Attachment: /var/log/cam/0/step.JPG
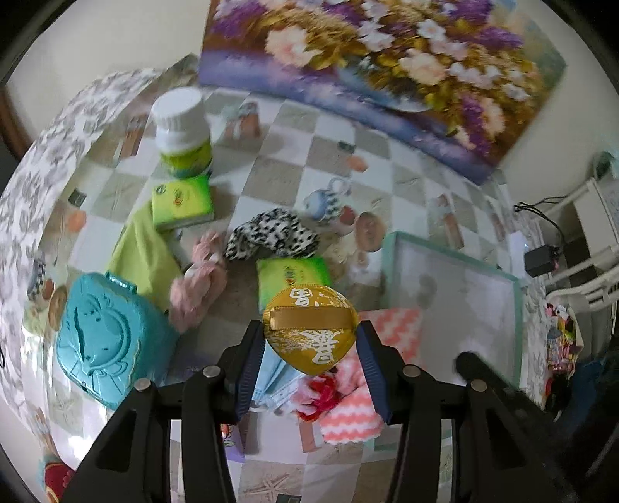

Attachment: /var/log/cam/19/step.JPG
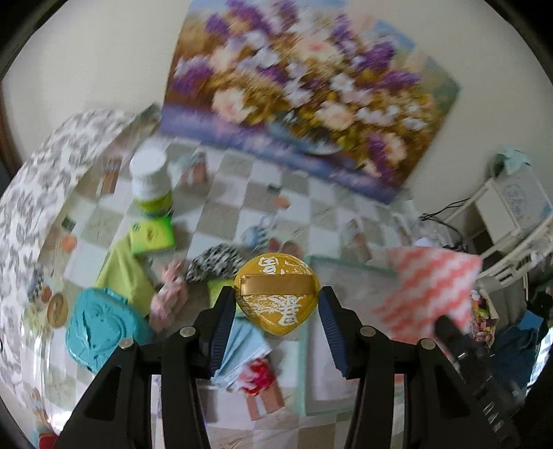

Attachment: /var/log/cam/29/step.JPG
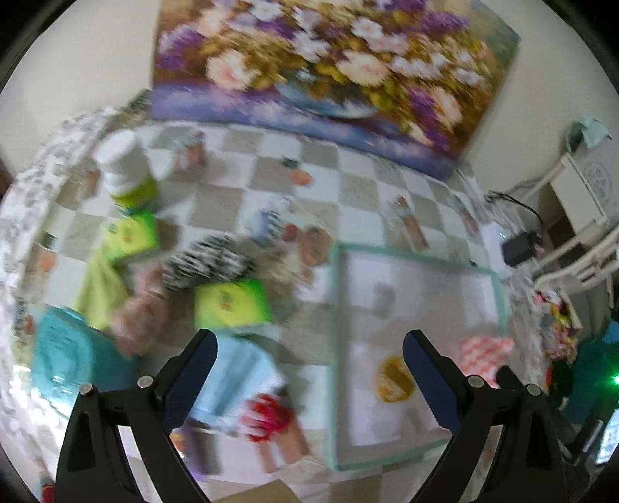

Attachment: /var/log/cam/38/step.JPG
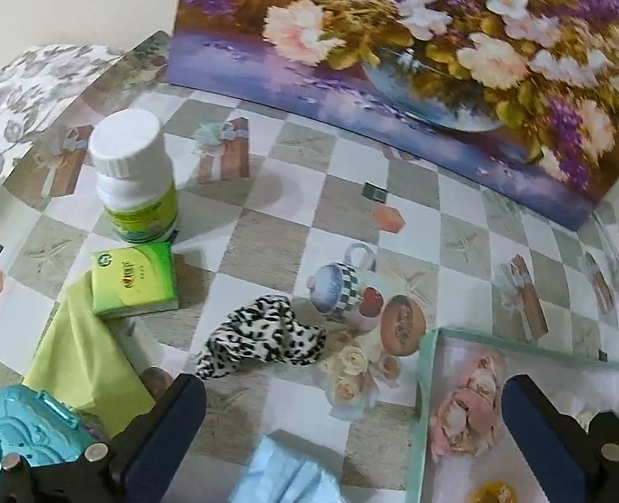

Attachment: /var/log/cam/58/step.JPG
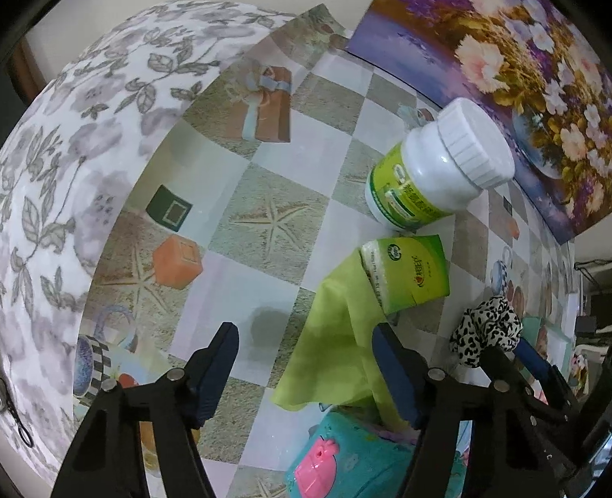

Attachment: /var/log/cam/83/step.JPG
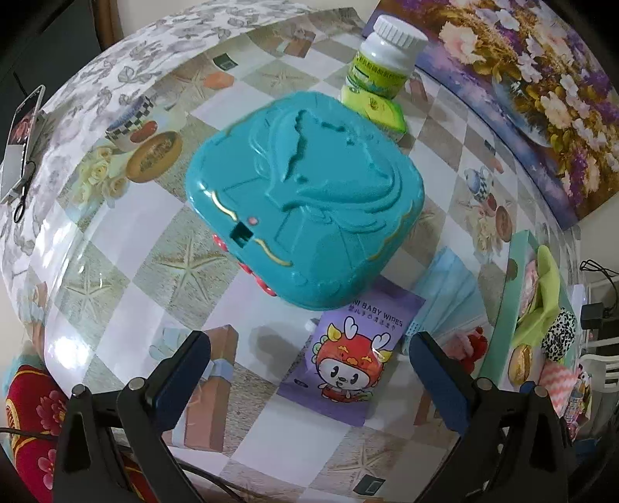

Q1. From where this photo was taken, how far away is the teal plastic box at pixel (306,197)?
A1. 2.9 inches.

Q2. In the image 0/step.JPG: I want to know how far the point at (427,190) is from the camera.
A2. 12.8 inches.

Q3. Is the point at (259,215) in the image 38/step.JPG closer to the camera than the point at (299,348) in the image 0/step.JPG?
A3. No.

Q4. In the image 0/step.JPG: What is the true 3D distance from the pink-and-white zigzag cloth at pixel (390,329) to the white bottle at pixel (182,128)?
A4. 10.0 inches.

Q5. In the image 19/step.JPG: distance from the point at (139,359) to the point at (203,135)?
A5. 17.2 inches.

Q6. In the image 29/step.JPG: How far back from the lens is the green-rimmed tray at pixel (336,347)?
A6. 9.0 inches.

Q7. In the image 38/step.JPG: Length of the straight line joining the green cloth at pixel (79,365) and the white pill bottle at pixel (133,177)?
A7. 5.3 inches.

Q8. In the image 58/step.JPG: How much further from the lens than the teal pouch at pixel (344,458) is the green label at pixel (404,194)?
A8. 1.9 inches.

